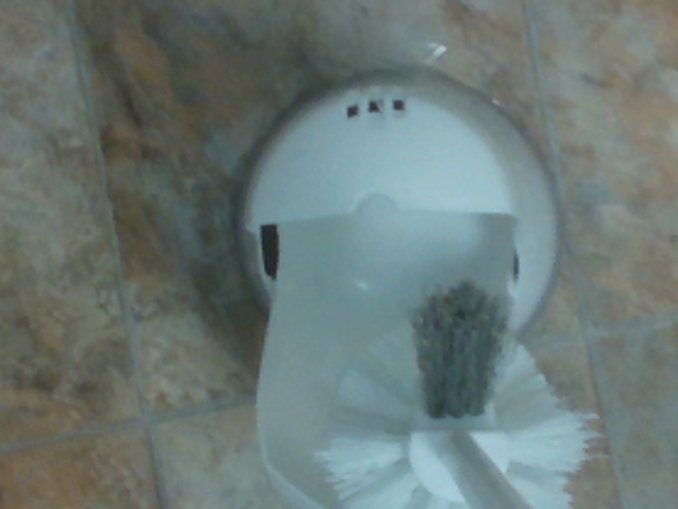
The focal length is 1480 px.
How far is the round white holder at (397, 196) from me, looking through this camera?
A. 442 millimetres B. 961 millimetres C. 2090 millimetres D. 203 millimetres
A. 442 millimetres
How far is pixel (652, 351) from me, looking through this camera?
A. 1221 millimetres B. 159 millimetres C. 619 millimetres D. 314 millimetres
C. 619 millimetres
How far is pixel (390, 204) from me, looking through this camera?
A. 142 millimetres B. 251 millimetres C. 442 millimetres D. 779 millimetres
C. 442 millimetres
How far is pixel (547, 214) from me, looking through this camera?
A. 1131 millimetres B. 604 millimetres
B. 604 millimetres
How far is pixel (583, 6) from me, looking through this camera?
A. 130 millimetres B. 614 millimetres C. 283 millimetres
B. 614 millimetres
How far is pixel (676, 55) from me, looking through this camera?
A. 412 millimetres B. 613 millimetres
B. 613 millimetres
